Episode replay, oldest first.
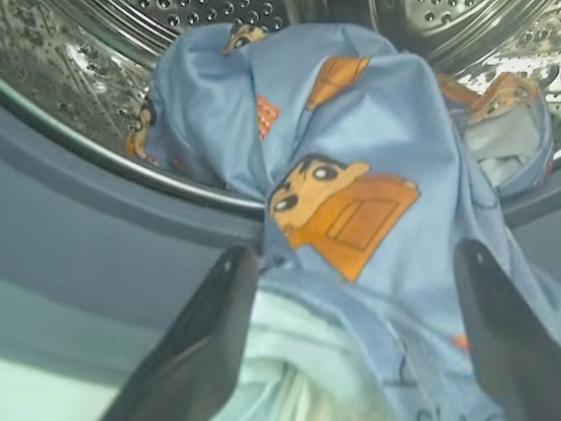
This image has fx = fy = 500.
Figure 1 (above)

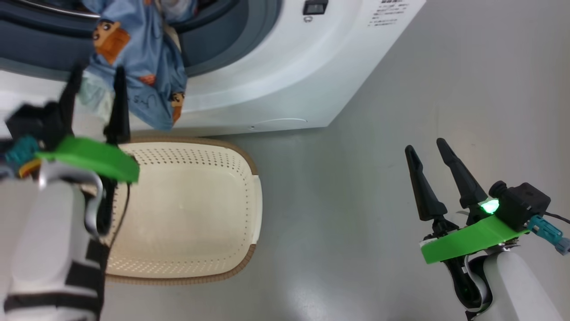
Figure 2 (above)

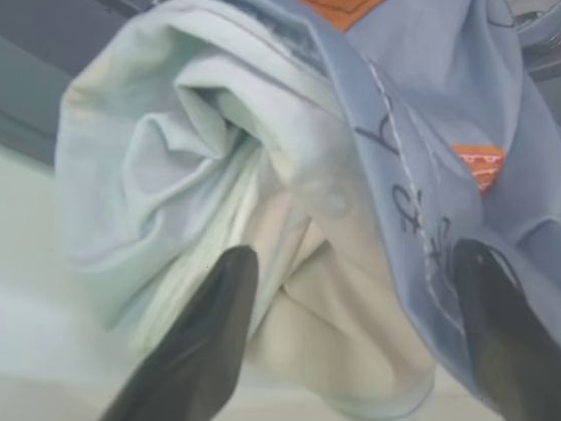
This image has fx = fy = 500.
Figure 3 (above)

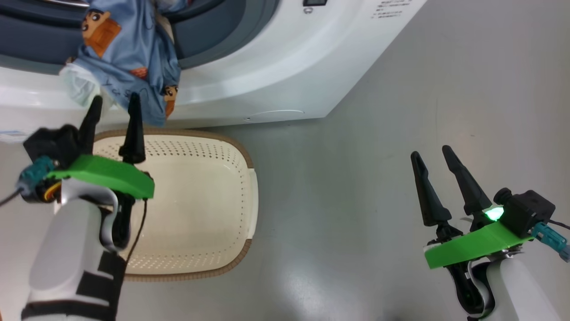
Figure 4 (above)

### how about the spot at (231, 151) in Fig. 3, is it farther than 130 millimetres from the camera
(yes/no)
No.

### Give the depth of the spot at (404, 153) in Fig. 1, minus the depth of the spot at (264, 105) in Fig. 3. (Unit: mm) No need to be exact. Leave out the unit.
65

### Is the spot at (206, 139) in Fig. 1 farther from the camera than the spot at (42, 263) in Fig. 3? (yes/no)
Yes.

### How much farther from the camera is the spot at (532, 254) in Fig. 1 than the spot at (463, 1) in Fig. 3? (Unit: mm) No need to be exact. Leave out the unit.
71

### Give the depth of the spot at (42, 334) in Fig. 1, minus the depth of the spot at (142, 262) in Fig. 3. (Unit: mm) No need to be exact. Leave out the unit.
28

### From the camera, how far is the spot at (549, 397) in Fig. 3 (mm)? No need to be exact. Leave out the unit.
60

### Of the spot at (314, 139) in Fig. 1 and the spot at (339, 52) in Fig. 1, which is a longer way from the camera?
spot at (339, 52) in Fig. 1

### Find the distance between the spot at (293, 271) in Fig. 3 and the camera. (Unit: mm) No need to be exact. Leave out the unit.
120

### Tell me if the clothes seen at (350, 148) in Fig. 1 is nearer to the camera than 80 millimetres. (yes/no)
No.

